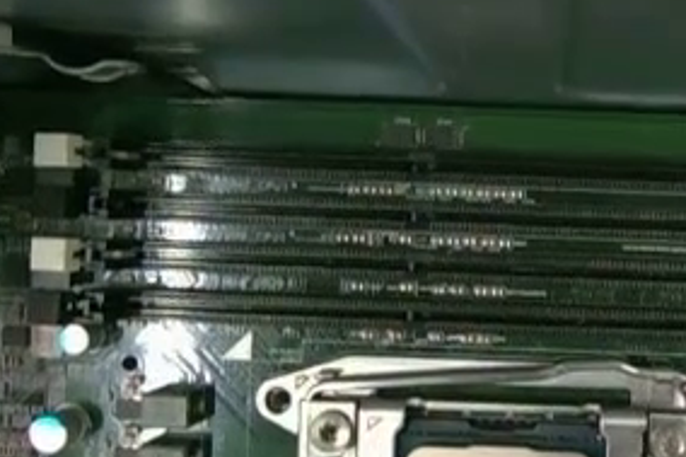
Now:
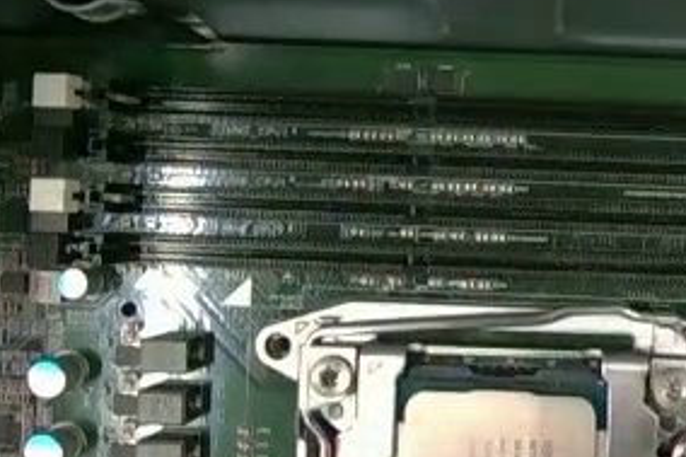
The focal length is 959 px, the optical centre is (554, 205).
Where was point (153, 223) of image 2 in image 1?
[154, 278]
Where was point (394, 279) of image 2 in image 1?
[394, 333]
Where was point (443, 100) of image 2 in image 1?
[442, 155]
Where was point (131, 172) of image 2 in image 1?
[132, 227]
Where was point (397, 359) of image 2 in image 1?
[396, 413]
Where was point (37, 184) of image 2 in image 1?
[38, 243]
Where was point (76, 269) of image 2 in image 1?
[77, 325]
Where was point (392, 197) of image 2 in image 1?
[391, 251]
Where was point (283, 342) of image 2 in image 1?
[284, 396]
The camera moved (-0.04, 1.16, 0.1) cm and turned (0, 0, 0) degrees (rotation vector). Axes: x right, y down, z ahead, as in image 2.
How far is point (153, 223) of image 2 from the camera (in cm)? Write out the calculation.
Same point in image 1: (154, 278)
Lens distortion: small
Without the rotation = (154, 278) rotated by (0, 0, 0) degrees = (154, 278)
Shift in y = 278 - 223 = 55 px
Pixels from centre = 278 - 205 = 73 px
Depth = (focal length * move down - pixels from centre * move ahead) / shift = (959 * 1.16 - 73 * 0.1) / 55 = (1112.44 - 7.3) / 55 = 1105.14 / 55 = 20.1 cm
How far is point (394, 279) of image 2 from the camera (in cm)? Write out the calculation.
Same point in image 1: (394, 333)
Lens distortion: small
Without the rotation = (394, 333) rotated by (0, 0, 0) degrees = (394, 333)
Shift in y = 333 - 279 = 54 px
Pixels from centre = 333 - 205 = 128 px
Depth = (focal length * move down - pixels from centre * move ahead) / shift = (959 * 1.16 - 128 * 0.1) / 54 = (1112.44 - 12.8) / 54 = 1099.64 / 54 = 20.4 cm
